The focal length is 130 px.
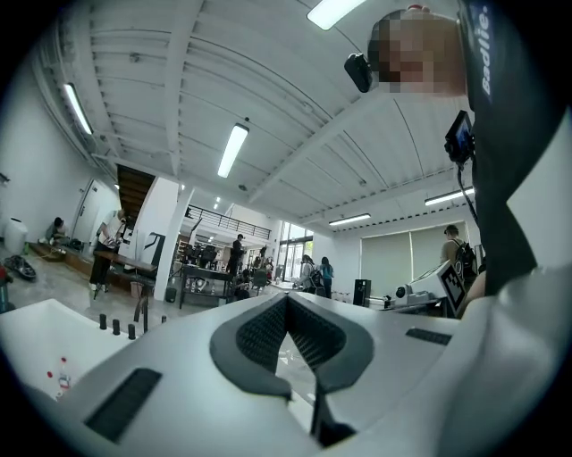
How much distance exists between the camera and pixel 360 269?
435.9 cm

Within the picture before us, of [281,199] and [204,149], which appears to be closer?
[204,149]

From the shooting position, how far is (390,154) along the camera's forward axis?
1.61 m

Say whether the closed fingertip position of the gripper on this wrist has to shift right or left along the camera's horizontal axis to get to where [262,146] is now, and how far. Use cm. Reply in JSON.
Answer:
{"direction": "left", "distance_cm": 38.5}

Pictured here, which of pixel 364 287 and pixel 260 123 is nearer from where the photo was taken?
pixel 260 123

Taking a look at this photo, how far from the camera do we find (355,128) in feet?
4.58

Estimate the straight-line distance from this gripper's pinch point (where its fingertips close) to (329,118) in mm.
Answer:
1948

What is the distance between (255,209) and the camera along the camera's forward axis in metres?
3.74

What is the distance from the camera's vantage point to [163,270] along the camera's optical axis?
2.18 m

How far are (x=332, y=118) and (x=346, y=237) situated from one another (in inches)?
177.48

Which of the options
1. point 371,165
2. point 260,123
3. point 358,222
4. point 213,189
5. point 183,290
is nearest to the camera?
point 260,123

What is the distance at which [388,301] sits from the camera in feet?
9.60

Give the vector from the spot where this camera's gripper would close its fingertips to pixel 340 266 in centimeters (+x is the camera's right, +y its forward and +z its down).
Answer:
(213.7, 483.4, 149.0)

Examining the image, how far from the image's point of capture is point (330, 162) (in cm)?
205.3

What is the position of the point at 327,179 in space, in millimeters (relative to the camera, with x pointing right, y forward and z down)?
(818, 2513, -928)

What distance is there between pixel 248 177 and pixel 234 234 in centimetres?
317.2

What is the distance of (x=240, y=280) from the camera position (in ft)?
10.47

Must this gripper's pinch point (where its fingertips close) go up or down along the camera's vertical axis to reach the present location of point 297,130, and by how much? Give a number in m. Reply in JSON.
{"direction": "up", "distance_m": 1.375}

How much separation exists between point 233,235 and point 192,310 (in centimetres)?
348.7

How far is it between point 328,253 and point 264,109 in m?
5.33

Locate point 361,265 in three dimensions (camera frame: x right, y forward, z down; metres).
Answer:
(2.735, 4.426, 1.401)

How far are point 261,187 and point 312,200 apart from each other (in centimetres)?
132.2

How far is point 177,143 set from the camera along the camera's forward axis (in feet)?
6.01

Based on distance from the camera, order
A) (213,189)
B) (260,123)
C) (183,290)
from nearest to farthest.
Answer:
(260,123)
(183,290)
(213,189)

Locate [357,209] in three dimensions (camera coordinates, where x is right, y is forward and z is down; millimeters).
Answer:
(1698, 2996, -422)

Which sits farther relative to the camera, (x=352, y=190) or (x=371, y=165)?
(x=352, y=190)

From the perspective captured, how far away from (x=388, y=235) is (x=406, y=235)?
59.6cm
